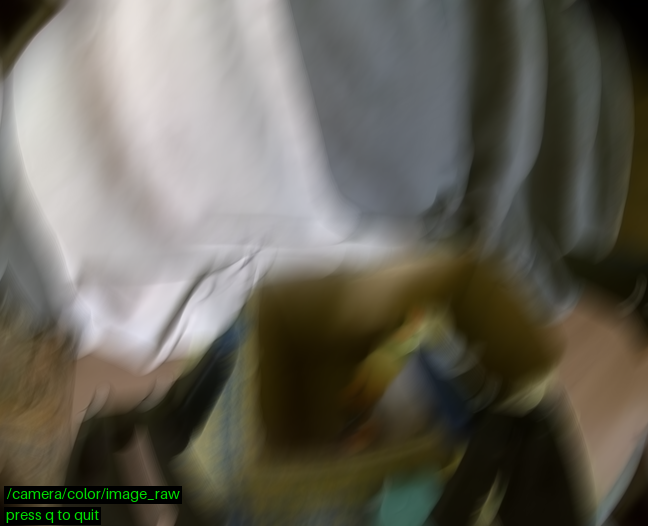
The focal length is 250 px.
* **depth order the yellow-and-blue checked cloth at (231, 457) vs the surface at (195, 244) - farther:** the surface at (195, 244)
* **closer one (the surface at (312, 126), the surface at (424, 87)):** the surface at (424, 87)
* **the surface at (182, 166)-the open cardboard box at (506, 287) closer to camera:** the open cardboard box at (506, 287)
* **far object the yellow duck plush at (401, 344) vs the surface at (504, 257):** the surface at (504, 257)
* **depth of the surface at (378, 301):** 24.7 centimeters
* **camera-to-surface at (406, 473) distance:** 19.2 centimeters
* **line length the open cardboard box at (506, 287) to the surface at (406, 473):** 22.0 centimeters
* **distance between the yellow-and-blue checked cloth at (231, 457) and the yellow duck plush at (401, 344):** 23.4 centimeters
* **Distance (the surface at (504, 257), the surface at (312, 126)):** 40.3 centimeters
